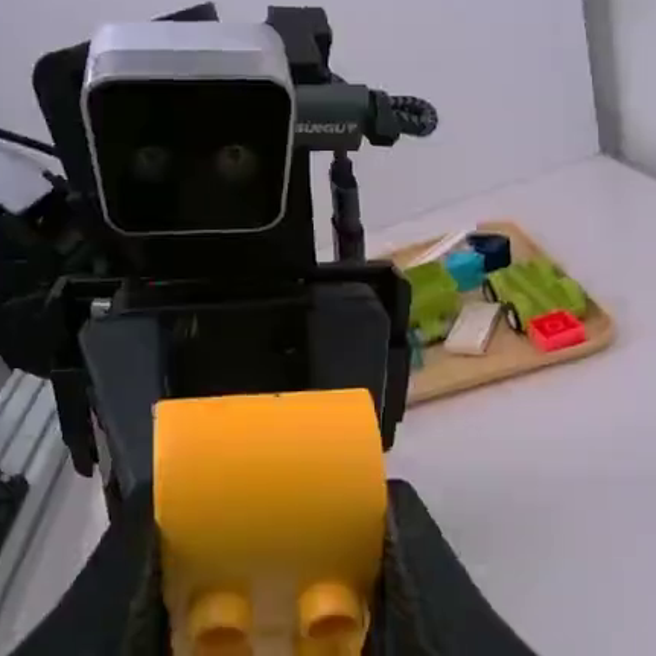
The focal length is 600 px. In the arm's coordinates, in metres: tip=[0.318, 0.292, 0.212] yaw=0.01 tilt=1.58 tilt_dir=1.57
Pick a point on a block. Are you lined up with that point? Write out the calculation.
Block: at (271, 490)
Where the gripper would land, going straight down: (277, 516)
Error right in the image ~ 0.004 m
Error up in the image ~ -0.010 m (measured in the arm's xy plane; from this camera angle, the point appears above the landing spot)
Image right, in the arm's axes = (cos(yaw), sin(yaw)) = (cos(0.01), sin(0.01)) = (1.000, 0.010)
Image up, in the arm's axes = (-sin(yaw), cos(yaw)) = (-0.010, 1.000)
Move = error right * image right + error up * image up = 0.004 * (1.000, 0.010) + (-0.010) * (-0.010, 1.000) = (0.004, -0.010) m
Goal = tip + move = (0.318, 0.292) + (0.004, -0.010) = (0.322, 0.282) m
Length of the move = sqrt(0.004**2 + (-0.010)**2) = 0.011 m
Lined up (within 0.02 m)? 0.011 < 0.02, so yes
